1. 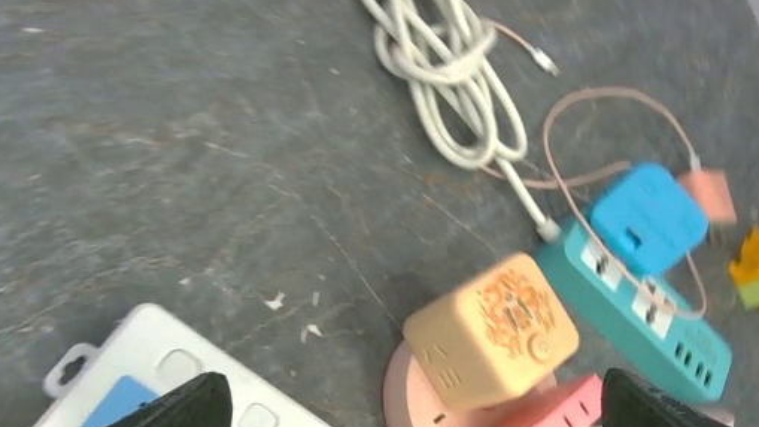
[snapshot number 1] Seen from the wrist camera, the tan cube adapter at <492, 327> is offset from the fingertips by 3 centimetres to the right.
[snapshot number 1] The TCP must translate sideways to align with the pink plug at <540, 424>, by 6 centimetres to the right.
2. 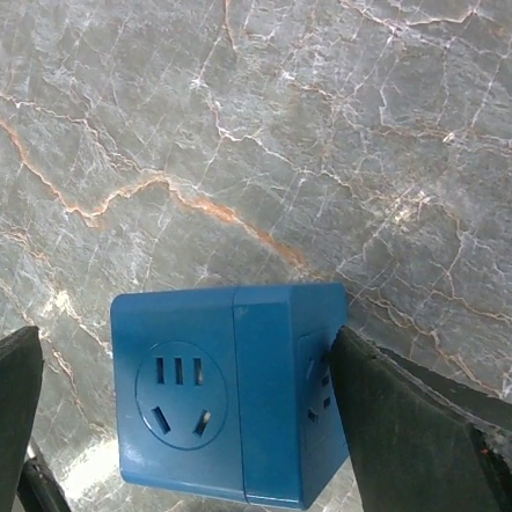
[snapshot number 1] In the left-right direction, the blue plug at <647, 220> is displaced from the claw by 15 centimetres to the right.
